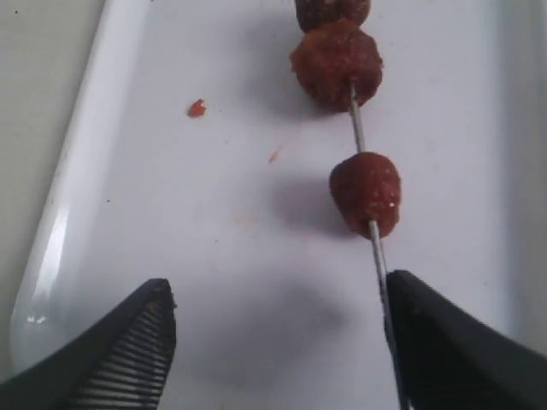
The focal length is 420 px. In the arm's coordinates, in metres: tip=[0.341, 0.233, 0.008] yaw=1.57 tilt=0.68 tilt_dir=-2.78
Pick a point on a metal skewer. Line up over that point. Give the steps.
Metal skewer: at (354, 106)
Going straight down, the gripper lands at: (296, 306)
Offset right in the picture ≈ 0.024 m
Offset up in the picture ≈ 0.067 m
Picture right, in the arm's axes = (cos(yaw), sin(yaw)) = (cos(1.57), sin(1.57)) = (0.001, 1.000)
Picture up, in the arm's axes = (-sin(yaw), cos(yaw)) = (-1.000, 0.001)
Move = offset right × picture right + offset up × picture up = 0.024 × (0.001, 1.000) + 0.067 × (-1.000, 0.001) = (-0.067, 0.024) m
Target = tip + move = (0.341, 0.233) + (-0.067, 0.024) = (0.274, 0.257) m
Distance to move = √((-0.067)² + 0.024²) = 0.071 m
Lined up to begin with (within 0.02 m)? 0.071 ≥ 0.02, so no
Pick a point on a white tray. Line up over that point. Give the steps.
White tray: at (164, 194)
Going straight down, the gripper lands at: (296, 306)
Offset right in the picture ≈ -0.056 m
Offset up in the picture ≈ 0.045 m
Picture right, in the arm's axes = (cos(yaw), sin(yaw)) = (cos(1.57), sin(1.57)) = (0.001, 1.000)
Picture up, in the arm's axes = (-sin(yaw), cos(yaw)) = (-1.000, 0.001)
Move = offset right × picture right + offset up × picture up = -0.056 × (0.001, 1.000) + 0.045 × (-1.000, 0.001) = (-0.045, -0.056) m
Target = tip + move = (0.341, 0.233) + (-0.045, -0.056) = (0.296, 0.177) m
Distance to move = √((-0.045)² + (-0.056)²) = 0.072 m
Lined up to begin with (within 0.02 m)? 0.072 ≥ 0.02, so no
